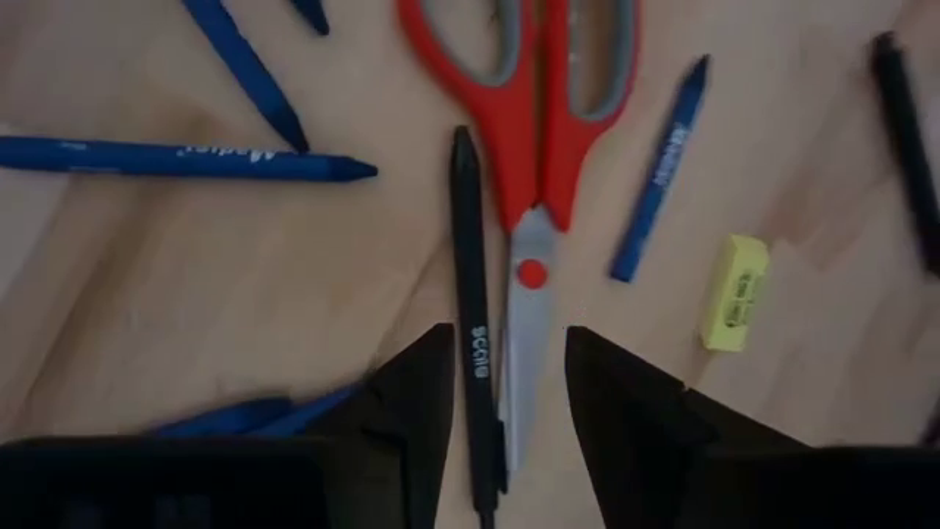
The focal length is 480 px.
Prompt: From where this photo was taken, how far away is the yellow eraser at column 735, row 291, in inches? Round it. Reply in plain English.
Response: The depth of the yellow eraser at column 735, row 291 is 8 inches.

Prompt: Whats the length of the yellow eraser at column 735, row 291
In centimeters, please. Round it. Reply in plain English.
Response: End to end, the yellow eraser at column 735, row 291 spans about 5 centimeters.

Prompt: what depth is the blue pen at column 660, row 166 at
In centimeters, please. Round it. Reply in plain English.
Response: The blue pen at column 660, row 166 lies at roughly 18 centimeters from the camera.

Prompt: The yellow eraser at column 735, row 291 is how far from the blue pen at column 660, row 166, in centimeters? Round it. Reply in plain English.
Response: Between the blue pen at column 660, row 166 and the yellow eraser at column 735, row 291, the distance is 7 centimeters.

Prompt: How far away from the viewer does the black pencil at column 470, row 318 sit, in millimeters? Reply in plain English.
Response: Seen from the camera, the black pencil at column 470, row 318 lies at a depth of 160 millimeters.

